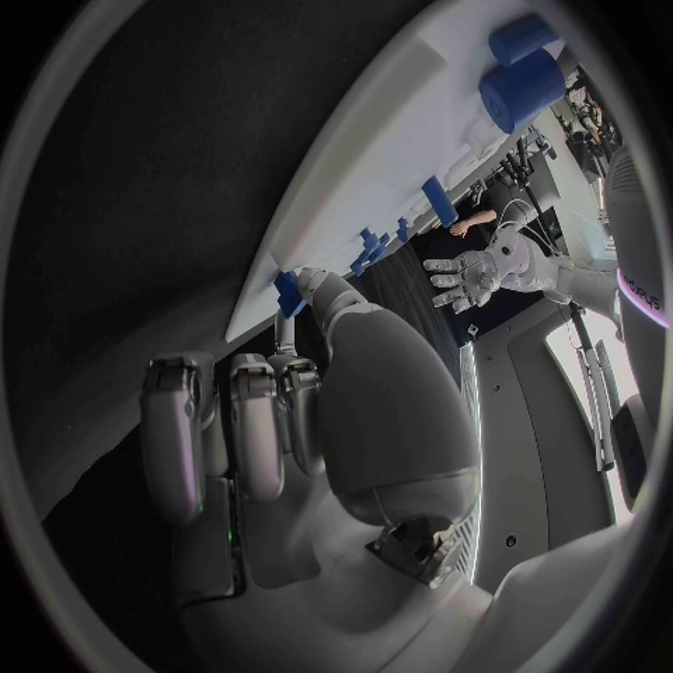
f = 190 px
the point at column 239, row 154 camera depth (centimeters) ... 4.7
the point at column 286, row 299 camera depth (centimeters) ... 13.2
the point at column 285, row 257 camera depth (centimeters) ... 9.5
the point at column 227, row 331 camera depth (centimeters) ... 16.3
